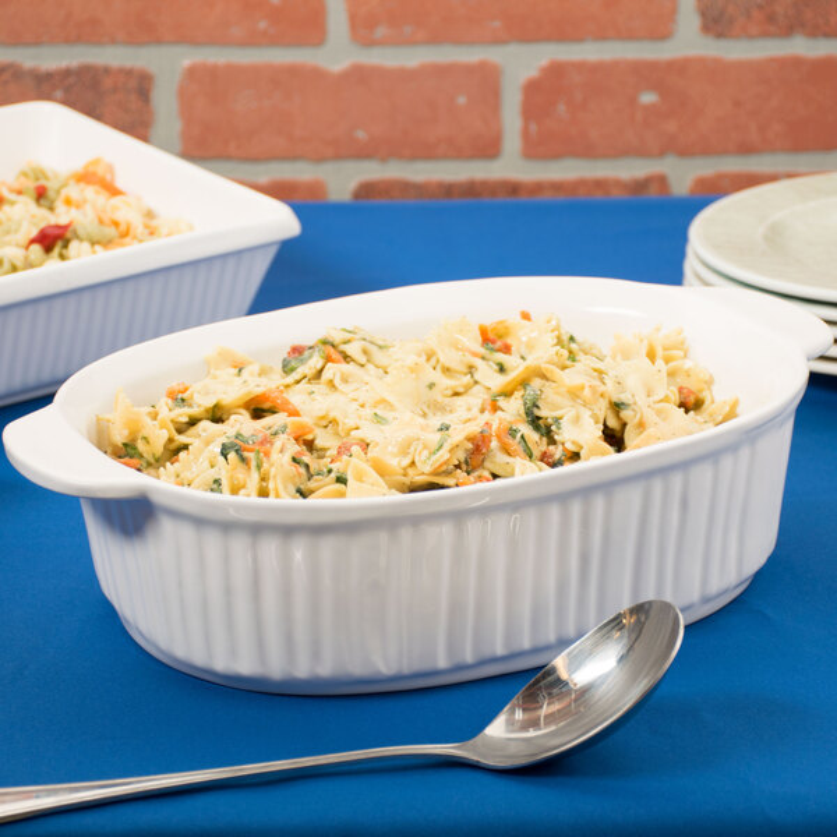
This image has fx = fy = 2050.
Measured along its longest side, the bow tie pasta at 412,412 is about 23.4cm.
